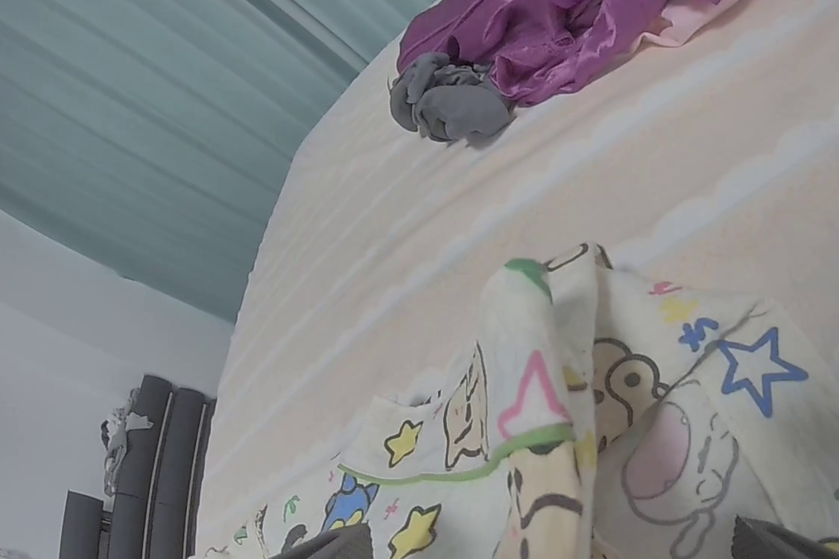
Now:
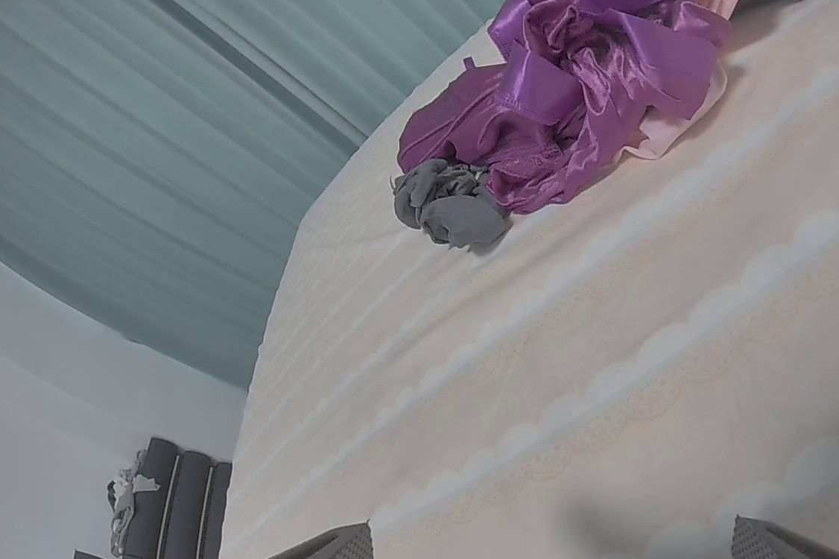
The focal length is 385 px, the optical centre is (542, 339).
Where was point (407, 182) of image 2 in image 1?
[404, 77]
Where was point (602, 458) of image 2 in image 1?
hidden
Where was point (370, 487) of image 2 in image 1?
[348, 392]
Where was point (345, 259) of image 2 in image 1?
[339, 175]
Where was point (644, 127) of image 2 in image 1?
[667, 13]
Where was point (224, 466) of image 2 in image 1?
[214, 401]
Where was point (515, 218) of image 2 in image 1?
[520, 110]
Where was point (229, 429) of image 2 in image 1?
[219, 361]
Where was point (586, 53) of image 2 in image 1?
out of view
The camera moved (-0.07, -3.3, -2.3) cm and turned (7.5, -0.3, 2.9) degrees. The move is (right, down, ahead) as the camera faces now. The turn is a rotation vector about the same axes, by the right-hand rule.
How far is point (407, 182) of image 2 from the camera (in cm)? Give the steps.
Match in image 1: (404, 77)
Lens distortion: too large to triangulate
Estimated depth ≈ 30.9 cm
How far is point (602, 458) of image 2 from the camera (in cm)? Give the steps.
Match in image 1: hidden, so can't triangulate
Estimated depth ≈ 16.0 cm
